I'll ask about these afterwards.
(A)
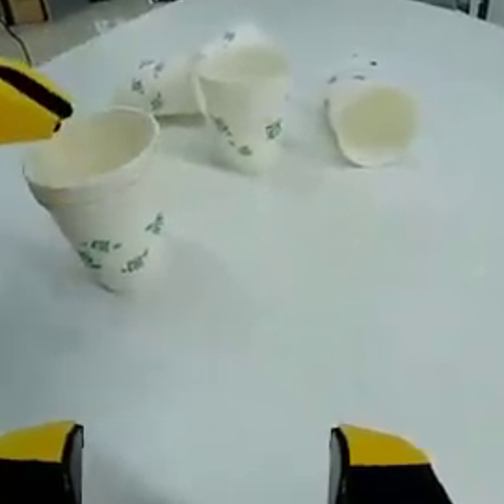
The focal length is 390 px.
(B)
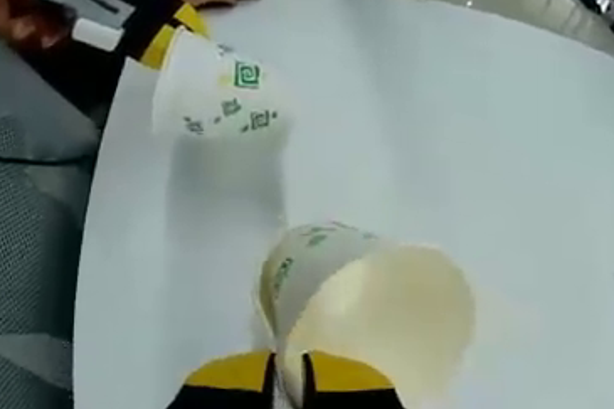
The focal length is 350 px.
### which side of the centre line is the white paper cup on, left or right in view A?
left

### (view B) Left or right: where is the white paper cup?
left

